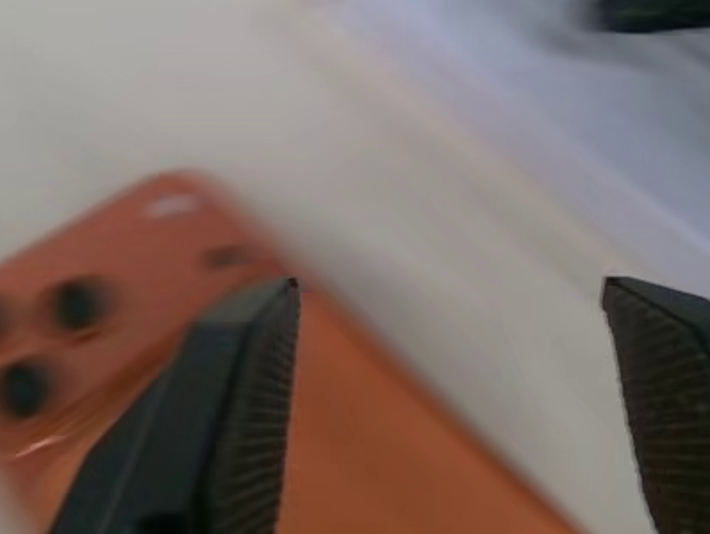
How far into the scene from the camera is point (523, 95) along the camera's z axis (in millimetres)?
208

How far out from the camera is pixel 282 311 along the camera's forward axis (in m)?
0.10

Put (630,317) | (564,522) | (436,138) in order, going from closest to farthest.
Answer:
(630,317)
(564,522)
(436,138)

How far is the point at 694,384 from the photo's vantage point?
74 mm

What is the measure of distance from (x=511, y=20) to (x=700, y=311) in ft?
0.55

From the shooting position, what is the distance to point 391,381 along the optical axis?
15.2 centimetres

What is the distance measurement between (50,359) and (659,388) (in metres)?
0.12

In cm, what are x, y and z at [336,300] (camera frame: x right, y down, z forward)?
(-0.4, 0.8, 16.4)

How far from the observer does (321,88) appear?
0.664ft

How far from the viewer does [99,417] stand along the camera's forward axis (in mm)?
144

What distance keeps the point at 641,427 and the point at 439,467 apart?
0.06 meters

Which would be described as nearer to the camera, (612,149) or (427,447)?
(427,447)

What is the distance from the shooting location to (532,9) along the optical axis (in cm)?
22.7

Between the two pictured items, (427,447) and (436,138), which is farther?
(436,138)

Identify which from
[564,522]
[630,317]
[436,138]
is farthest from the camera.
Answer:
[436,138]

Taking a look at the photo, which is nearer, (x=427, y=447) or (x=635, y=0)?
(x=427, y=447)

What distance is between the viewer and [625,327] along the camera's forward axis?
96 millimetres

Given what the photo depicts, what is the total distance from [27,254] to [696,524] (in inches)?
5.60

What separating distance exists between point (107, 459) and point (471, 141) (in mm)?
153

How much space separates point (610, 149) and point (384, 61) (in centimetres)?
7.2

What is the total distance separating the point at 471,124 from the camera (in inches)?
7.96

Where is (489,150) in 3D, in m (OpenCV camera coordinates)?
(0.039, -0.033, 0.198)

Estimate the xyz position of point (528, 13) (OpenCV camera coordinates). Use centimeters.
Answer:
(5.7, -8.4, 22.6)
